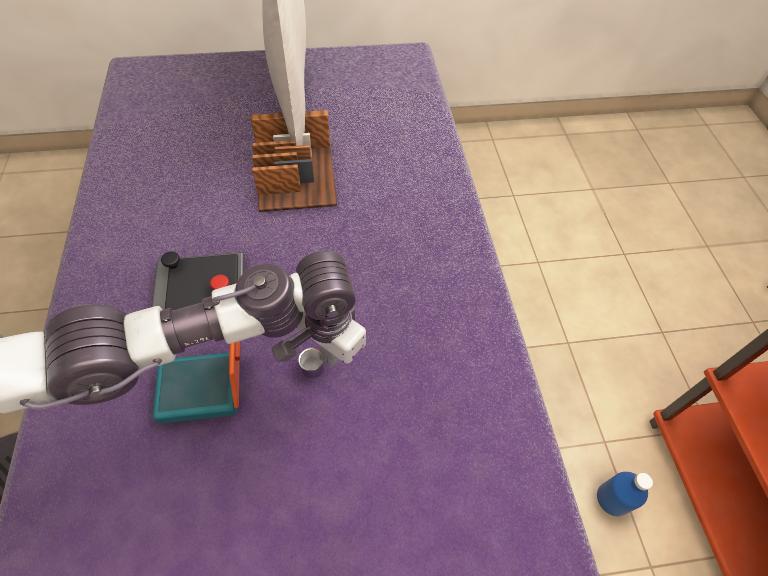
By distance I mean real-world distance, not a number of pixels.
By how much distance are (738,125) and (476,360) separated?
2411mm

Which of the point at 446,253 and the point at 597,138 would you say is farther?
the point at 597,138

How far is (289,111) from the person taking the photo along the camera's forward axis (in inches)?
45.69

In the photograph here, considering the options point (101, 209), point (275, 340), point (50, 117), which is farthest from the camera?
point (50, 117)

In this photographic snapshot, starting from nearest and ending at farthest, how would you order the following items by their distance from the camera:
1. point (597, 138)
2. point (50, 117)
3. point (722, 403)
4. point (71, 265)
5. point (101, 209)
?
1. point (71, 265)
2. point (101, 209)
3. point (722, 403)
4. point (50, 117)
5. point (597, 138)

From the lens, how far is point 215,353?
3.329 feet

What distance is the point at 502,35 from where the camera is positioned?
2204 mm

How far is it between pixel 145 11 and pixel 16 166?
3.078 feet

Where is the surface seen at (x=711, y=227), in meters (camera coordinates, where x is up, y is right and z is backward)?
(0.254, 1.374, -2.226)

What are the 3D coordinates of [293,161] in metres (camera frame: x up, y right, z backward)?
(0.286, -0.204, -1.198)

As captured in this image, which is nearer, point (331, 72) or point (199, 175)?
point (199, 175)

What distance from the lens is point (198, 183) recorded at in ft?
4.134

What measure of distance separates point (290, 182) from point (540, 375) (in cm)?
110.9

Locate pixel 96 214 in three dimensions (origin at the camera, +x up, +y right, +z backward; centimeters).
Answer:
(16.6, -64.9, -119.7)

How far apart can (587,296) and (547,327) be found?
22.4cm

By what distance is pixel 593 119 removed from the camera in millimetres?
2594

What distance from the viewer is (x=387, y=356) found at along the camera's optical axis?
40.27 inches

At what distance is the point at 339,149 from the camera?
4.400 feet

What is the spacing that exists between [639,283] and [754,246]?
56.6cm

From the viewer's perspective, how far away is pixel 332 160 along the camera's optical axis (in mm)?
1318

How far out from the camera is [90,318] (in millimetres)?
634

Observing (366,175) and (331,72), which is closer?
(366,175)

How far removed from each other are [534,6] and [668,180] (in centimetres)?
96.5
